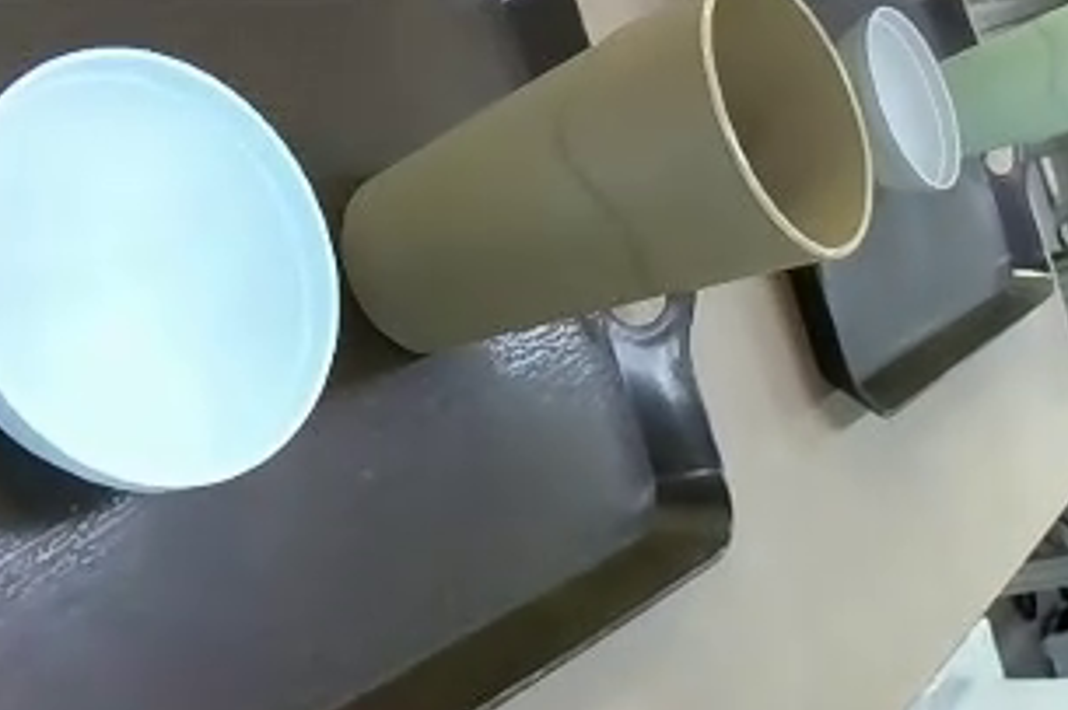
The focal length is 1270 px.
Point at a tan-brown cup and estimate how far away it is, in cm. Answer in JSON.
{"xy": [681, 162], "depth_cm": 32.1}
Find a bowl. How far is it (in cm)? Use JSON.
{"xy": [131, 260], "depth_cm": 30.9}
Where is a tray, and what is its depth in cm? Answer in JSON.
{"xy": [19, 697], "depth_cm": 29.8}
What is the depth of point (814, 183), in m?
0.385
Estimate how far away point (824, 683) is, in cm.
62.2
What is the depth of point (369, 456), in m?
0.412
